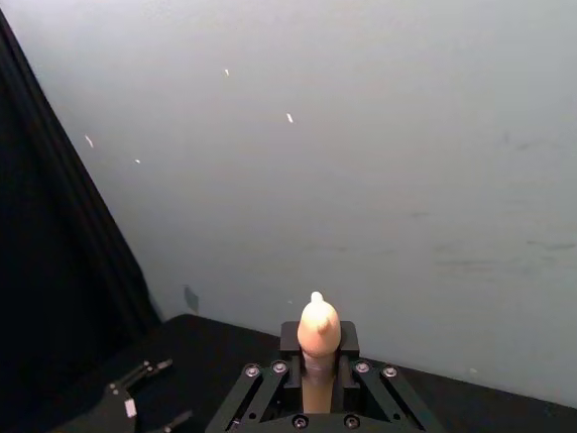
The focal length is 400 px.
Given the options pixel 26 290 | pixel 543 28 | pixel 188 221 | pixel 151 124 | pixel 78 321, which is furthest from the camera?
pixel 78 321

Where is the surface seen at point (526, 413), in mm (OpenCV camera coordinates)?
(244, 202, 401)

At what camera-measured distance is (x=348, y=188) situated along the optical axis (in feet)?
1.538

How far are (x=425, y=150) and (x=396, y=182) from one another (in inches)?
1.94

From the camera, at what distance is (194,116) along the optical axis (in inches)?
23.84

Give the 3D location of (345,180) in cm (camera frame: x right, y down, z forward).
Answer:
(6.7, -4.3, 46.6)

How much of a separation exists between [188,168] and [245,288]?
0.777ft

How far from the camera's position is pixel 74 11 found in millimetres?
702

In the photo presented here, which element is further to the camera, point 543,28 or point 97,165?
point 97,165

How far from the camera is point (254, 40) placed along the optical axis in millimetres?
465

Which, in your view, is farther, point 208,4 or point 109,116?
point 109,116

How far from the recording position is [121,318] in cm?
100.2

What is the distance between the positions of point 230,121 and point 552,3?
391 millimetres

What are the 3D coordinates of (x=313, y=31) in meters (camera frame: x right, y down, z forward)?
(0.026, -0.193, 0.409)

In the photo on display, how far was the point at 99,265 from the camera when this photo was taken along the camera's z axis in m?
0.971

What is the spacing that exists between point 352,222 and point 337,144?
9.9 cm

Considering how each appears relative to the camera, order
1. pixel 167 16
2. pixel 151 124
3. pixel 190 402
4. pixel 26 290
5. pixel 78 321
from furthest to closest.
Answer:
pixel 78 321, pixel 26 290, pixel 151 124, pixel 190 402, pixel 167 16

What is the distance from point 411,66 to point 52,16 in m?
0.738

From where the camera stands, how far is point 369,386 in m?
0.126

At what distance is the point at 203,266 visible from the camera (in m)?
0.798

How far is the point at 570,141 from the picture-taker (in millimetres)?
302

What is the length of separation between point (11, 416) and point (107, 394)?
0.602 metres

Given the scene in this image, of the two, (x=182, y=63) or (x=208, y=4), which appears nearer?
(x=208, y=4)
